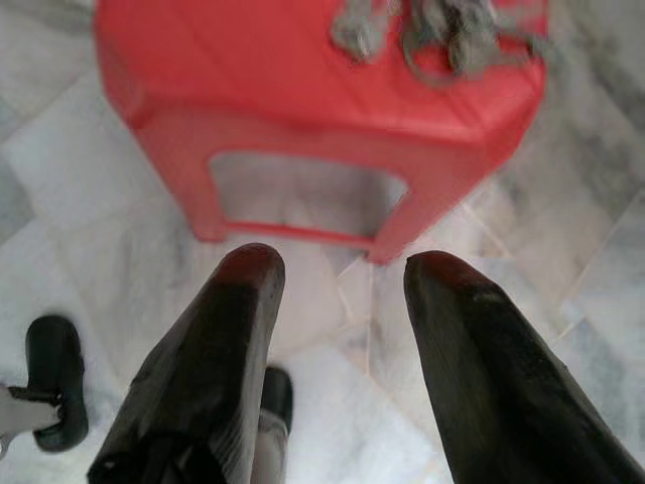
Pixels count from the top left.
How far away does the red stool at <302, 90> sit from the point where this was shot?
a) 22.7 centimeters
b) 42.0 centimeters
a) 22.7 centimeters

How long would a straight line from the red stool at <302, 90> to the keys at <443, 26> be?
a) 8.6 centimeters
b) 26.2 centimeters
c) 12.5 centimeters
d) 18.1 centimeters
a) 8.6 centimeters

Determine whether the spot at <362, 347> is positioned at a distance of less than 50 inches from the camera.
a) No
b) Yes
b) Yes

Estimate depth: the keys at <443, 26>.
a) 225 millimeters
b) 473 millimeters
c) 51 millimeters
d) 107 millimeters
a) 225 millimeters

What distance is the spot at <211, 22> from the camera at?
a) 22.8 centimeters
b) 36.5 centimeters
a) 22.8 centimeters

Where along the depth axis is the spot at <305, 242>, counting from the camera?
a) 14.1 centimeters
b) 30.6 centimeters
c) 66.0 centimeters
c) 66.0 centimeters

